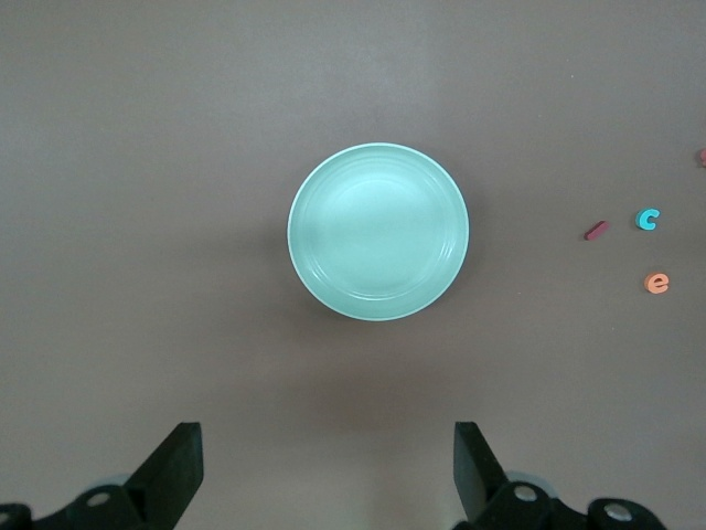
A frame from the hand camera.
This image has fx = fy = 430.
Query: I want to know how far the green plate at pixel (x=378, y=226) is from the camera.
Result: 48.5 cm
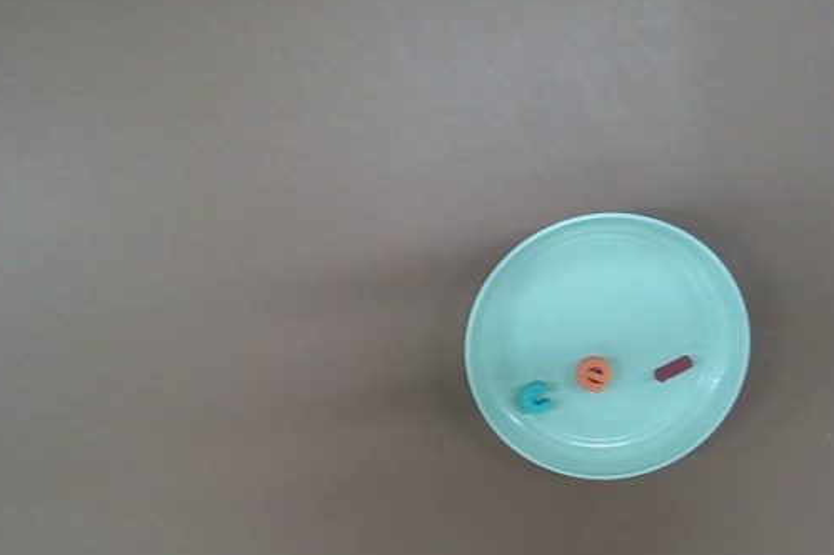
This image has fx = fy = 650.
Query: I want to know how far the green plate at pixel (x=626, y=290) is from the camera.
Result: 46.2 cm
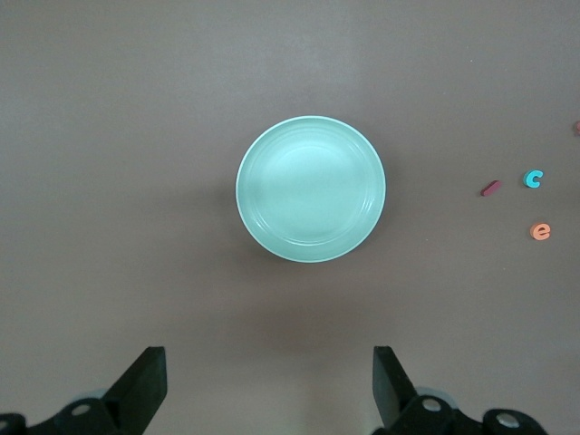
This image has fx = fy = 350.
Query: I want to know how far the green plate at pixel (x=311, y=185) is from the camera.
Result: 48.2 cm
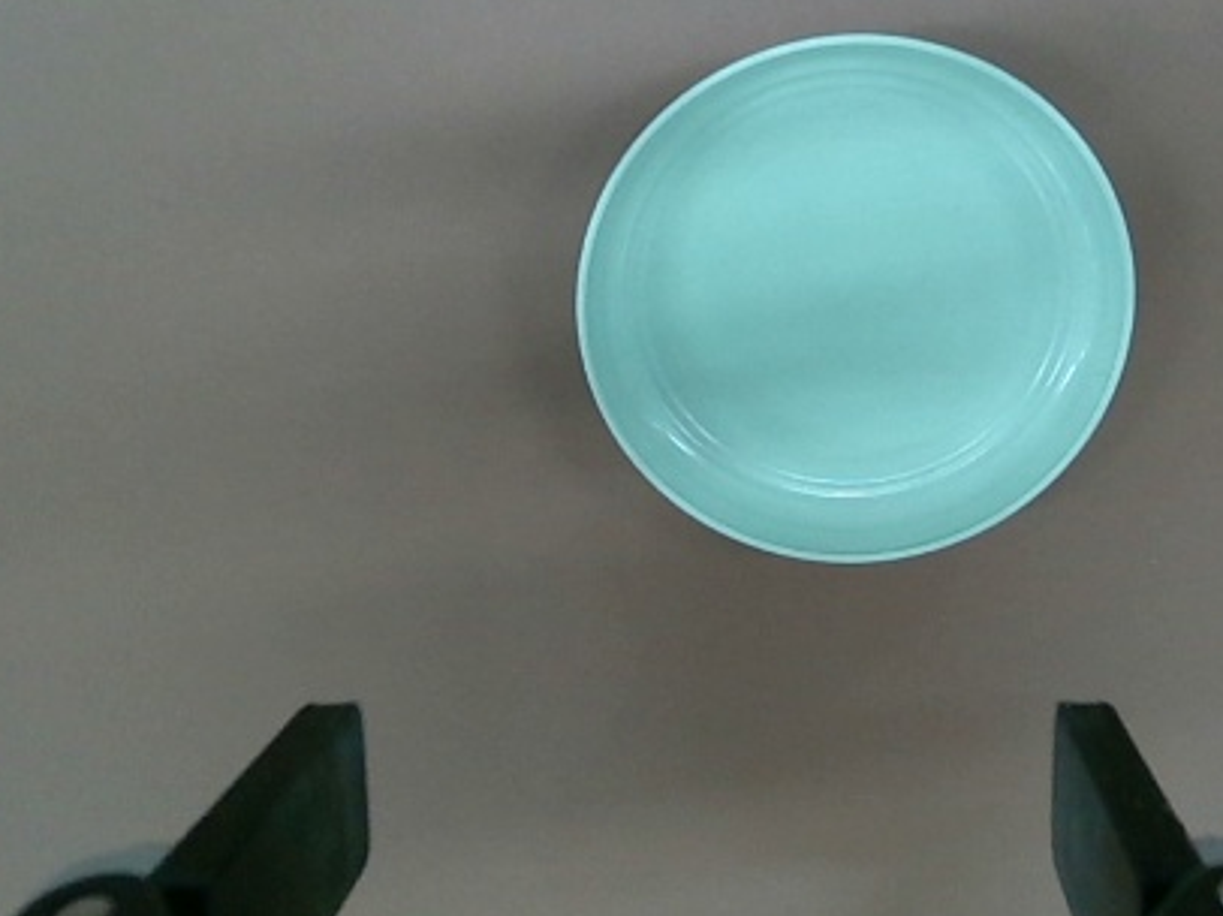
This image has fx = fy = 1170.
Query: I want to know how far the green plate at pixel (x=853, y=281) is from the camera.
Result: 43.2 cm
